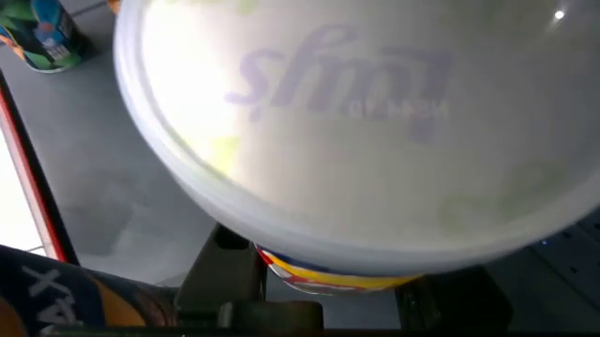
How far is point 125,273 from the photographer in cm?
23.0

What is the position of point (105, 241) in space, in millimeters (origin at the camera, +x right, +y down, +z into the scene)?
(-152, 56, 241)

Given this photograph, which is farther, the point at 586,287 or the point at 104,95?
the point at 104,95

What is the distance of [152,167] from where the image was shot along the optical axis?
0.273m

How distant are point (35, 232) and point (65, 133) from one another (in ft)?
0.310

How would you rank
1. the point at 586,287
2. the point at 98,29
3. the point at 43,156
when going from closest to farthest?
the point at 586,287 < the point at 43,156 < the point at 98,29

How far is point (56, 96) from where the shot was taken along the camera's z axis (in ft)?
1.020

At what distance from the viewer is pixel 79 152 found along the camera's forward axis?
0.918 ft

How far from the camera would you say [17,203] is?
0.263 metres

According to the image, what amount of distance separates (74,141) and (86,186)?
5.3 centimetres

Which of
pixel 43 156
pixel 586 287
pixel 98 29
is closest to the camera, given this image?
pixel 586 287

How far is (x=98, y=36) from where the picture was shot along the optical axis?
1.165ft

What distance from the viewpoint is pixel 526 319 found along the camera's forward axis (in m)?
0.213

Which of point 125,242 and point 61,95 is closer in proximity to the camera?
point 125,242

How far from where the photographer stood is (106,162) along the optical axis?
0.275 meters

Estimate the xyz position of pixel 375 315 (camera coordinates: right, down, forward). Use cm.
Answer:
(5.4, 10.2, 21.6)

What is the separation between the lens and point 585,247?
20.0 cm

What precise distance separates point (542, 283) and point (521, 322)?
35mm

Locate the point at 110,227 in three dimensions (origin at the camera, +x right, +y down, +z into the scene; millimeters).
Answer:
(-152, 46, 246)

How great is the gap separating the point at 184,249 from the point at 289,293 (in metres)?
0.088

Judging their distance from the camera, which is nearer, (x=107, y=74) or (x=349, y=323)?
(x=349, y=323)

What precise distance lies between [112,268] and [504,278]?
0.962ft
